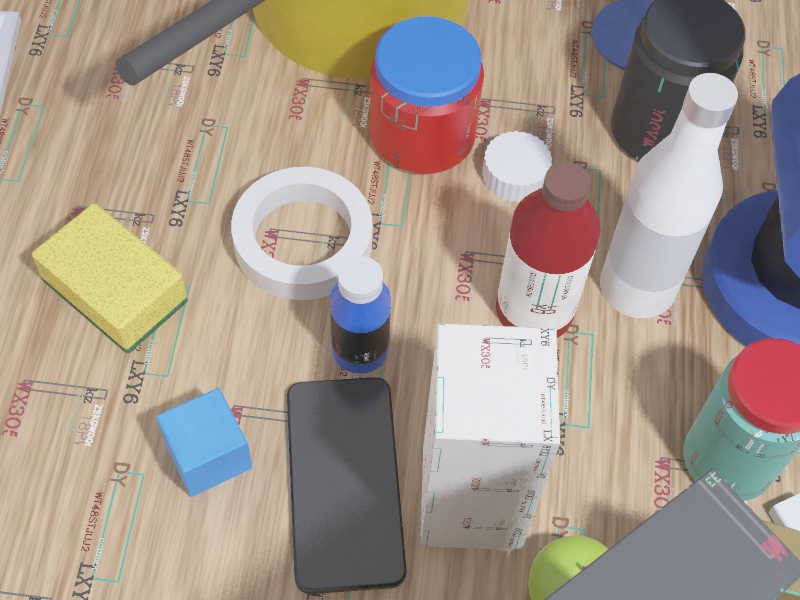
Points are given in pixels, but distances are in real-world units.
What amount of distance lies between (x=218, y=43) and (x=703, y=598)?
2.316 feet

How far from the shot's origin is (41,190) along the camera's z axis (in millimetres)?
975

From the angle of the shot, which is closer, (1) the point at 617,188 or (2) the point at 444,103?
(2) the point at 444,103

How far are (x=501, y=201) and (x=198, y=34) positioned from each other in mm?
272

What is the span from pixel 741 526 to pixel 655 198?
1.076ft

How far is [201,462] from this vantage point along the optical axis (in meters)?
0.81

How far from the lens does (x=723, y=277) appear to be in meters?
0.91

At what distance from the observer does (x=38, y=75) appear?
1034mm

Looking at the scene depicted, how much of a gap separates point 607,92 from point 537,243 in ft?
0.92

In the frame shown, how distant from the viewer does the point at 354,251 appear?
92.7 cm

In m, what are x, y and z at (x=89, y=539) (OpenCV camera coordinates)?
(-0.212, 0.163, 0.832)

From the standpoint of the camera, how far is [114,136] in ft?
3.29

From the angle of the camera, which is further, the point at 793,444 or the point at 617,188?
the point at 617,188

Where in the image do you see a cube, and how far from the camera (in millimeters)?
[205,441], 820 millimeters

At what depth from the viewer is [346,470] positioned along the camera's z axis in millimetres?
855

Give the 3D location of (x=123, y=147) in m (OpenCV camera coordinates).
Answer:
(-0.226, -0.125, 0.999)

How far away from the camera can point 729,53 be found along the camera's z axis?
902mm

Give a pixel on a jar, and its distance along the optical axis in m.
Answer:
[671,65], 0.904 m

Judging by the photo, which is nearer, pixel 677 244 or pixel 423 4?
pixel 677 244
